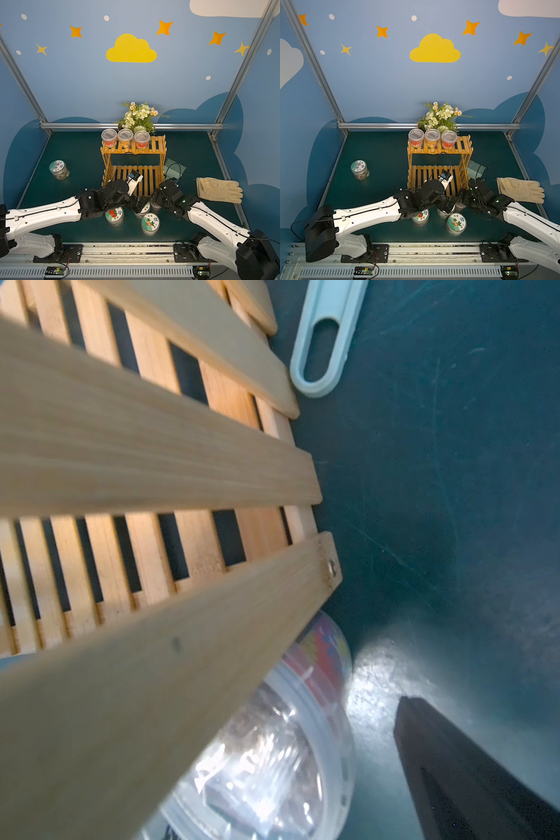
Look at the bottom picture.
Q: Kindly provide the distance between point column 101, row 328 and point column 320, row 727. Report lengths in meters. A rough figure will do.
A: 0.19 m
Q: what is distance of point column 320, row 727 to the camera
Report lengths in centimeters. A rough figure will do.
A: 9 cm
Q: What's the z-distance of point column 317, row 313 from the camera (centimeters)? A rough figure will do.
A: 13 cm
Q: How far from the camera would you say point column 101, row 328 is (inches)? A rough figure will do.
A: 6 in
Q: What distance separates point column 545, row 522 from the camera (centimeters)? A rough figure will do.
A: 12 cm
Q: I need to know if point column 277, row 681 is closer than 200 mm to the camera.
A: Yep
